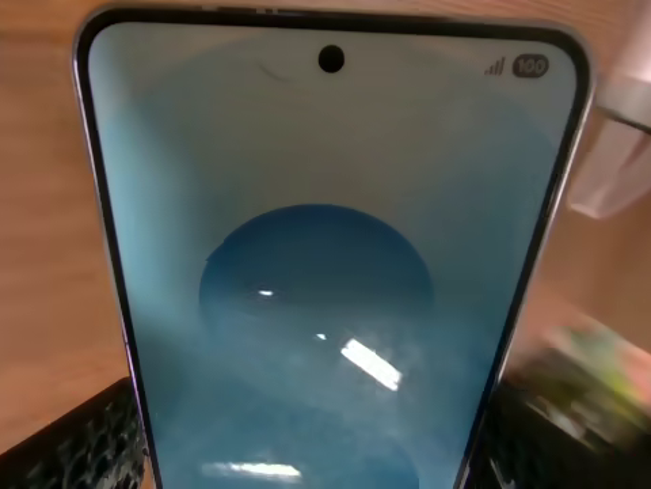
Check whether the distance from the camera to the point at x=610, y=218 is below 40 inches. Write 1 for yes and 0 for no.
1
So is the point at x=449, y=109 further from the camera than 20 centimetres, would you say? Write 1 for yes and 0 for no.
0
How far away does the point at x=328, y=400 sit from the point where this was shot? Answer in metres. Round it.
The point at x=328, y=400 appears at a camera distance of 0.09 metres.
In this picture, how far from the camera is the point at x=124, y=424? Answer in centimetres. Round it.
The distance between the lens and the point at x=124, y=424 is 8 centimetres.
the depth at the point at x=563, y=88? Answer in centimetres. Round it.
The distance between the lens and the point at x=563, y=88 is 6 centimetres.
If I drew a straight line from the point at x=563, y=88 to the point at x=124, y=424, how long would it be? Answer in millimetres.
In the real scene, the point at x=563, y=88 and the point at x=124, y=424 are separated by 94 millimetres, point to point.
